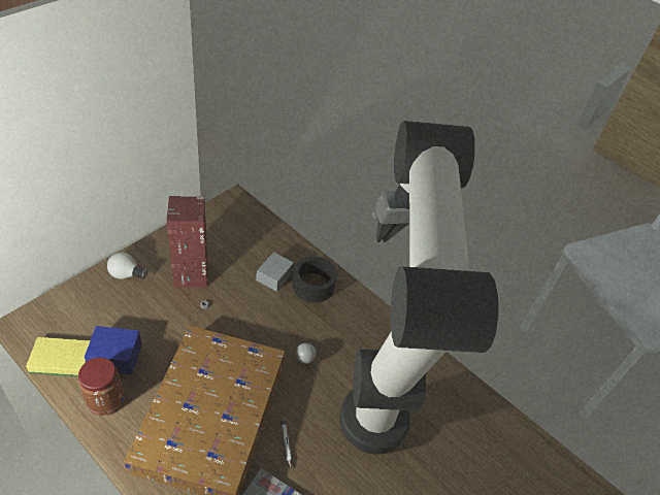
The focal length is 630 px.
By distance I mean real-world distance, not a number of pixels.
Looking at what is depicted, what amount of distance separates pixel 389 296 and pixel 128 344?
4.533 feet

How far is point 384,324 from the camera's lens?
4.651ft

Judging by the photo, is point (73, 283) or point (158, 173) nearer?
point (73, 283)

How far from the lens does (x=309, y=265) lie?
4.821ft

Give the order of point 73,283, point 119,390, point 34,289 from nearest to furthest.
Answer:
1. point 119,390
2. point 73,283
3. point 34,289

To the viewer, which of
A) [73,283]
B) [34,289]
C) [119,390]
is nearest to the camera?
[119,390]

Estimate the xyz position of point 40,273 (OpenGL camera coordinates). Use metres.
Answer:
(-0.728, -0.066, -1.588)

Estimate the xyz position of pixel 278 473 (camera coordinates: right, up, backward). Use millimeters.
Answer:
(-94, -418, -1166)

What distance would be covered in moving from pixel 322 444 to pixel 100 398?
42.1 centimetres

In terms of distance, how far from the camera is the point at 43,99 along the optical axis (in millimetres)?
1305

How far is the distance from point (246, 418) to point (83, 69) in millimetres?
799

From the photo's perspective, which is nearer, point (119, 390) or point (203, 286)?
point (119, 390)

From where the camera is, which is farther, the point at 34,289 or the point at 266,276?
the point at 34,289

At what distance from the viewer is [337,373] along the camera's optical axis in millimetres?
1320

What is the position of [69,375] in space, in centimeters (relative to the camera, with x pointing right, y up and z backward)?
(-51.4, -25.4, -124.7)

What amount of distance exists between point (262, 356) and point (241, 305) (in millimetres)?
177

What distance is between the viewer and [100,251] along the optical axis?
1703 mm

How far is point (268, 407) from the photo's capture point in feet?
4.092

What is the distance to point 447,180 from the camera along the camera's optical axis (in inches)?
37.40

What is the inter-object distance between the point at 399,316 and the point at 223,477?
51.6 cm

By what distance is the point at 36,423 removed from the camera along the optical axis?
1946mm

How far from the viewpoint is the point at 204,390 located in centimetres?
120.4

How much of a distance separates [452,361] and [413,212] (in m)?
0.552
